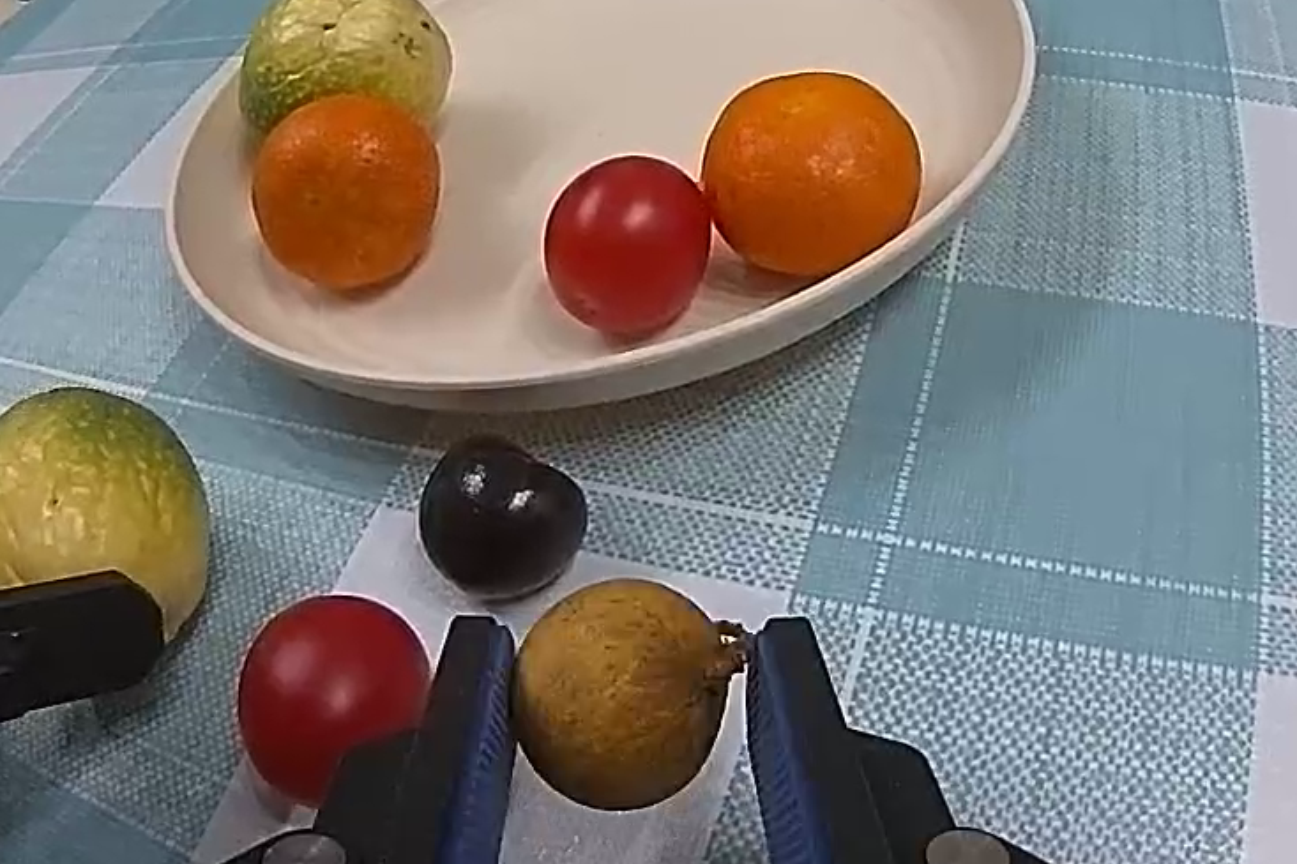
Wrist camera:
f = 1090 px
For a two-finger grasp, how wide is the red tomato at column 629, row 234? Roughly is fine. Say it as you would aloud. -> three centimetres
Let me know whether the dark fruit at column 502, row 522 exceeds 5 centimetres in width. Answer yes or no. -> no
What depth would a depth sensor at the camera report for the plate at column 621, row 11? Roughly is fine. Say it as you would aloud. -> twenty-eight centimetres
